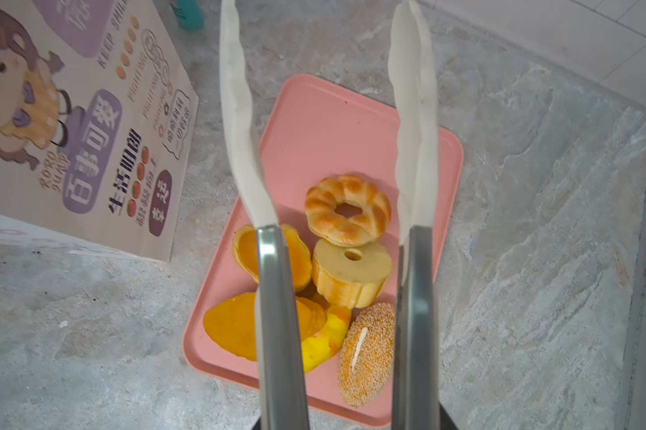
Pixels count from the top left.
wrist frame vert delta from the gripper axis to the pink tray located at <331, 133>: up 1.1 in
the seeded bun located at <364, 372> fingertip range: 9.5 in
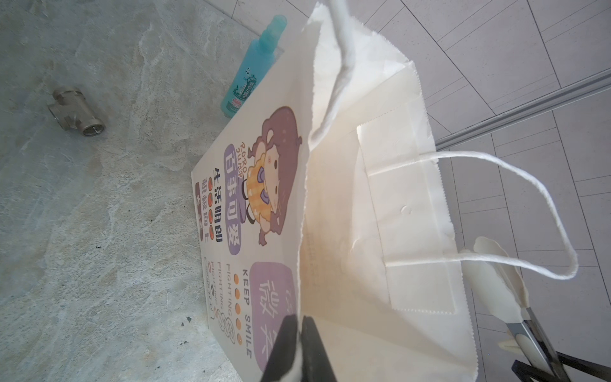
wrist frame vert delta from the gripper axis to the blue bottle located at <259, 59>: up 4.6 in
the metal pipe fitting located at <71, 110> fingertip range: 12.9 in
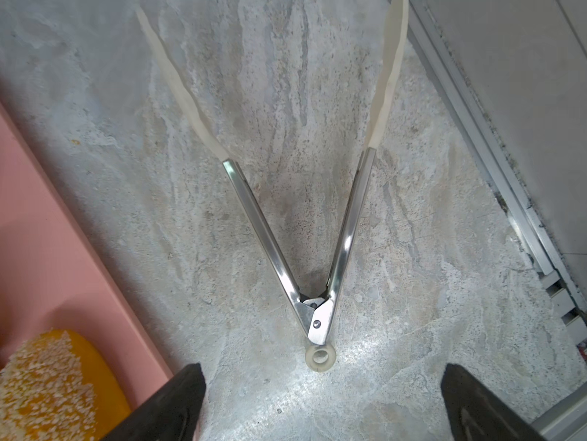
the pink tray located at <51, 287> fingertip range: 8.7 in
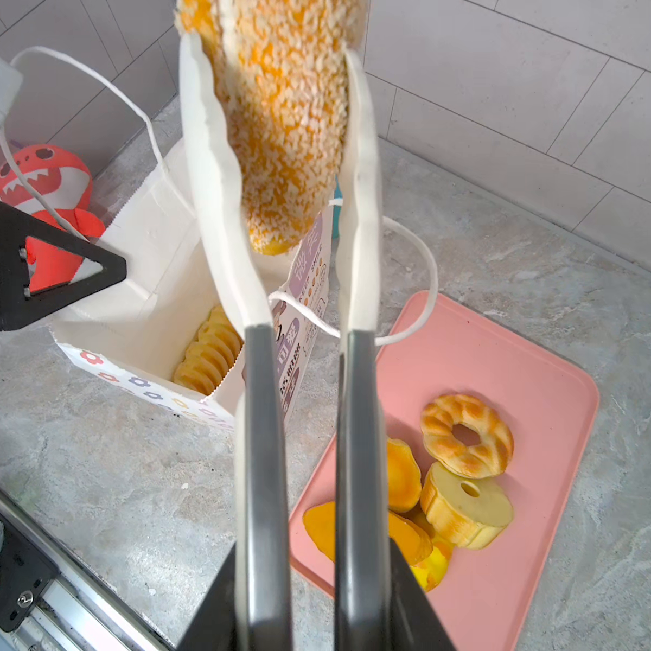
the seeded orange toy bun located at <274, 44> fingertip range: 5.0 in
